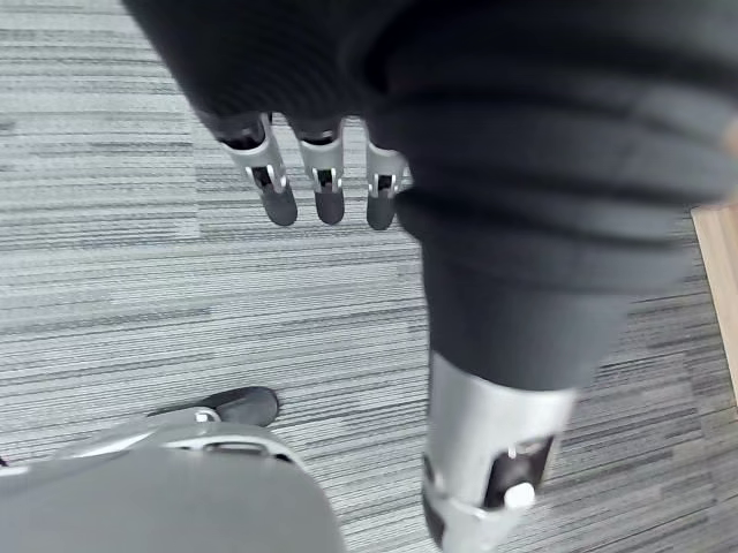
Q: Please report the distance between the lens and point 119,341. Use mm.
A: 523 mm
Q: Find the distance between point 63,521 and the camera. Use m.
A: 0.112 m
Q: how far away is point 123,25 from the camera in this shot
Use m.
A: 0.600 m
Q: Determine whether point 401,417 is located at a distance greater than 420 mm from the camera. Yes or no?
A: yes
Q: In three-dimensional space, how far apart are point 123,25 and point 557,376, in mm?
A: 859 mm
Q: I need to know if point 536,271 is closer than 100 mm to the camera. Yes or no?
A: yes
